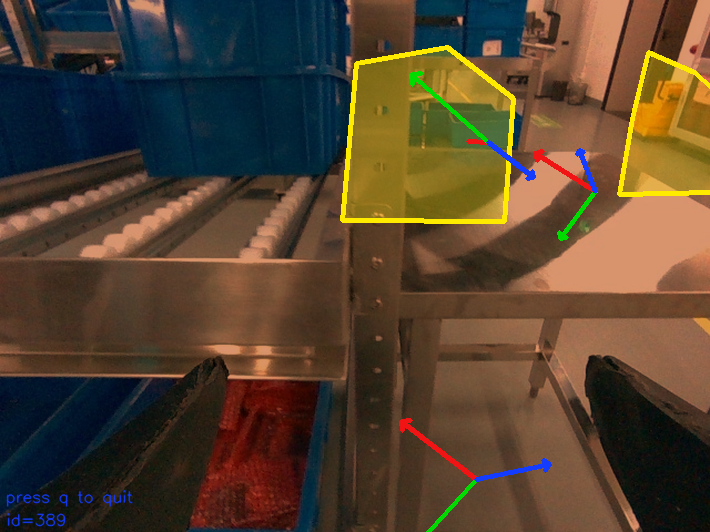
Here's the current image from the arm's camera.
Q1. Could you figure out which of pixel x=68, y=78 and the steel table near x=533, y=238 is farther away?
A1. Ranking pixel x=68, y=78 and the steel table near x=533, y=238 by depth, the farther comes out as pixel x=68, y=78.

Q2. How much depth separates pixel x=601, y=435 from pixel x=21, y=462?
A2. Behind pixel x=601, y=435, at a greater camera distance, sits pixel x=21, y=462, by 57.2 cm.

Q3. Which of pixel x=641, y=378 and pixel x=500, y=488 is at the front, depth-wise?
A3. Out of pixel x=641, y=378 and pixel x=500, y=488, closest to the camera is pixel x=641, y=378.

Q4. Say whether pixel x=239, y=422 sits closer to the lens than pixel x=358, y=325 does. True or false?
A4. False

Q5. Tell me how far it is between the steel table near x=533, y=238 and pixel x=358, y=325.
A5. The real-world distance between the steel table near x=533, y=238 and pixel x=358, y=325 is approximately 31.3 cm.

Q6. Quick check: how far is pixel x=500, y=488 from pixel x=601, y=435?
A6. In the real scene, pixel x=500, y=488 and pixel x=601, y=435 are separated by 121.4 cm, point to point.

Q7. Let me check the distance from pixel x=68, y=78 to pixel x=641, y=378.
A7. The 3D distance between pixel x=68, y=78 and pixel x=641, y=378 comes to 95.0 cm.

